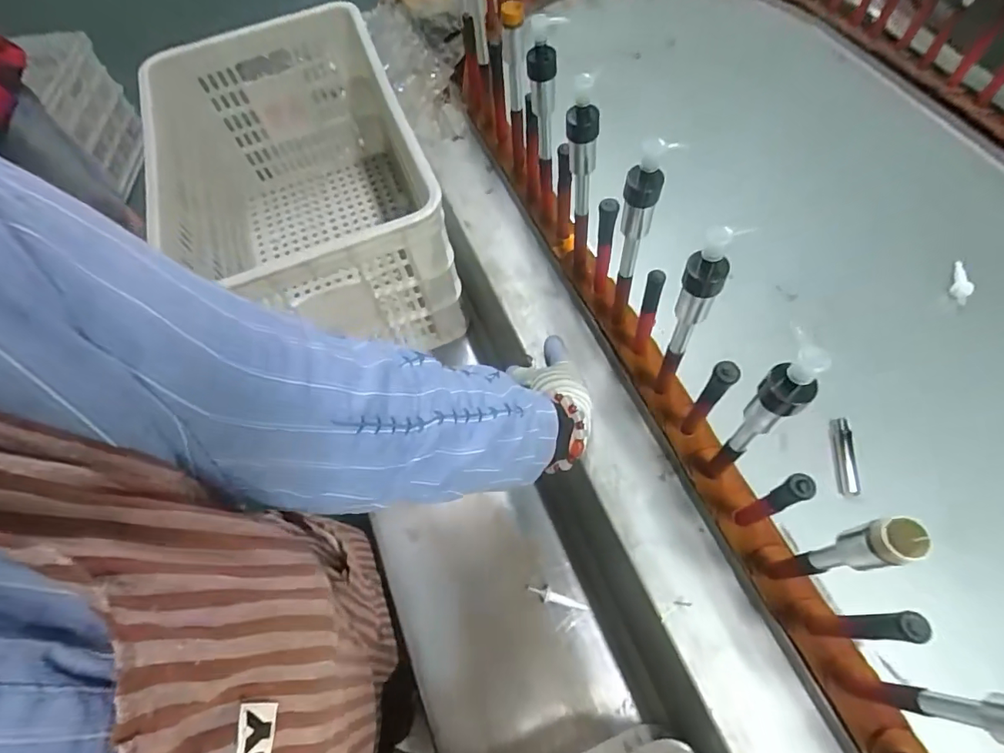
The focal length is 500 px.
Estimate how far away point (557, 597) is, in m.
0.648
